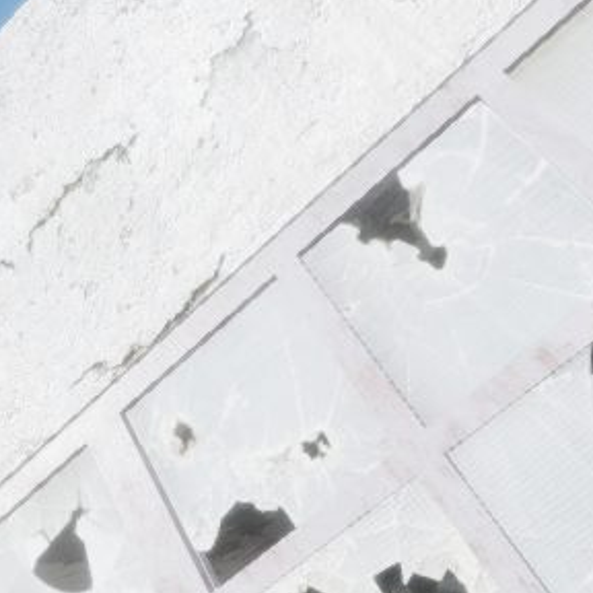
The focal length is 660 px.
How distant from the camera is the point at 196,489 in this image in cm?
1239

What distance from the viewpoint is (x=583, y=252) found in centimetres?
1466

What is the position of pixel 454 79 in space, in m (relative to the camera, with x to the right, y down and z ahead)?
(0.74, -1.04, 3.13)

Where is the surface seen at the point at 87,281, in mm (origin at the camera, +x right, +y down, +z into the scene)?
(-1227, -94, 3805)

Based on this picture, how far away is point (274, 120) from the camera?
3.47m

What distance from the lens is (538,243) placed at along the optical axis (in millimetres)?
12339

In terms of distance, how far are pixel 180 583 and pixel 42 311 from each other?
176 cm

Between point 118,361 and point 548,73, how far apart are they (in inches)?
244

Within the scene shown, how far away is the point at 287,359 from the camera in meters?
9.86

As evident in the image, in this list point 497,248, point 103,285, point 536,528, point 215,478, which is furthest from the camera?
point 536,528

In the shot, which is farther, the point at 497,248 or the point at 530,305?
the point at 530,305

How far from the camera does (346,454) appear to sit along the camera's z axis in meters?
17.3

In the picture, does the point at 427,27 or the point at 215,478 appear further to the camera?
the point at 215,478

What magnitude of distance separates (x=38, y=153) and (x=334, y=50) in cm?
207

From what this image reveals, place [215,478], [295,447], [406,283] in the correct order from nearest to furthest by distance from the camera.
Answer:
1. [406,283]
2. [215,478]
3. [295,447]

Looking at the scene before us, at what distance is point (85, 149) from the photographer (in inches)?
159

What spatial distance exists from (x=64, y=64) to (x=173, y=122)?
110 centimetres

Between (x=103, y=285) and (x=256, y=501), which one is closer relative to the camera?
(x=103, y=285)

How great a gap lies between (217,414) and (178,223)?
6805mm

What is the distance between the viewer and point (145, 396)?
11.8ft

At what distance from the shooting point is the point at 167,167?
3.72 m

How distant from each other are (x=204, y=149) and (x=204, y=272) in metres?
0.71

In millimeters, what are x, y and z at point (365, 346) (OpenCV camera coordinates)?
(313, 231, 3081)
